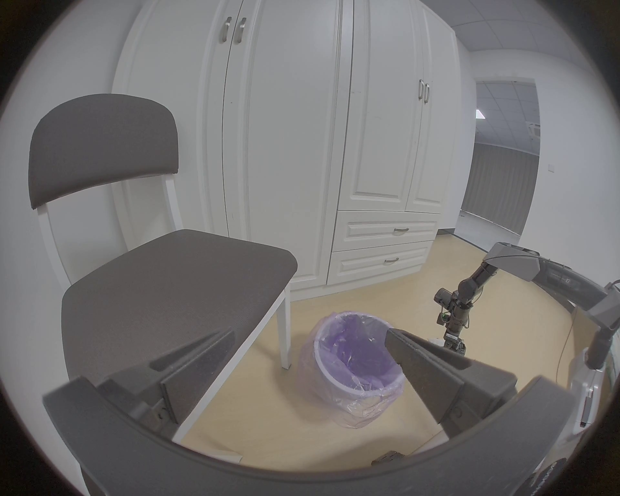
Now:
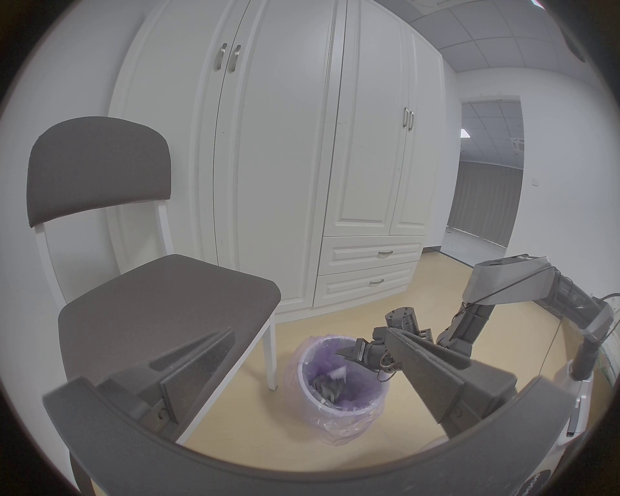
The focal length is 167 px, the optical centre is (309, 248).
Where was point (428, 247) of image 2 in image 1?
[442, 229]
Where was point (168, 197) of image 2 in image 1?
[175, 170]
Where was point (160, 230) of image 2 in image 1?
[169, 205]
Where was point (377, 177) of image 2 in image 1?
[393, 149]
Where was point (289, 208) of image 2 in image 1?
[302, 180]
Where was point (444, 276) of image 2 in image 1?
[458, 259]
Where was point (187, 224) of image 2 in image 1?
[196, 199]
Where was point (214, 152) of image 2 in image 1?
[222, 123]
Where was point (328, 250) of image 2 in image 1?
[343, 225]
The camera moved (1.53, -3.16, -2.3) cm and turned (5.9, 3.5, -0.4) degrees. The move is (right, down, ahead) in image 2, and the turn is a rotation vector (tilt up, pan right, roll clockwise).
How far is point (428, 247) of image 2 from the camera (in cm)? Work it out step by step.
Match in image 1: (442, 229)
Lens distortion: too large to triangulate
Depth: about 204.2 cm
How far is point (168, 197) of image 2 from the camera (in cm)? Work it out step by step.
Match in image 1: (175, 170)
Lens distortion: too large to triangulate
Depth: about 36.6 cm
